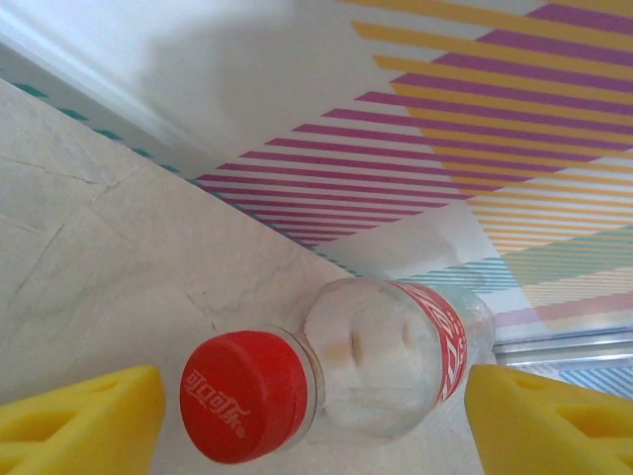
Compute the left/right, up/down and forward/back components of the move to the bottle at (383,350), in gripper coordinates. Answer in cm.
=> It's 2.6 centimeters right, 2.7 centimeters down and 4.1 centimeters forward.
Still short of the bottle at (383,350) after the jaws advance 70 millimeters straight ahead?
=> no
